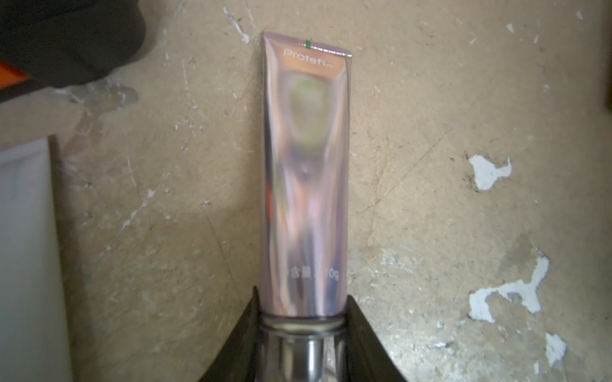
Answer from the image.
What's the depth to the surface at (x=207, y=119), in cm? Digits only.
11.5
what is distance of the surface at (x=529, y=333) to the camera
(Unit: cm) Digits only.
11.9
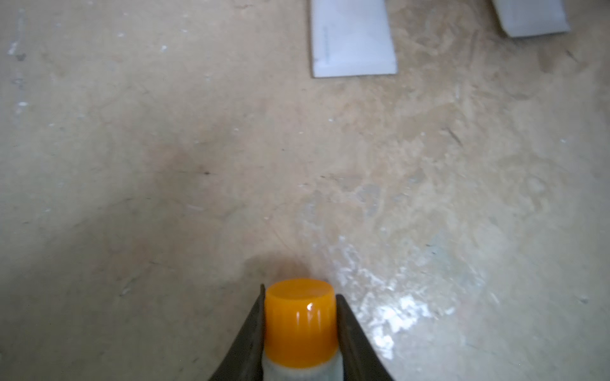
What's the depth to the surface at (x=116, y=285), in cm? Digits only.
9.9
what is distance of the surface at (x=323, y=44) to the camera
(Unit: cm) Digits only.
12.1
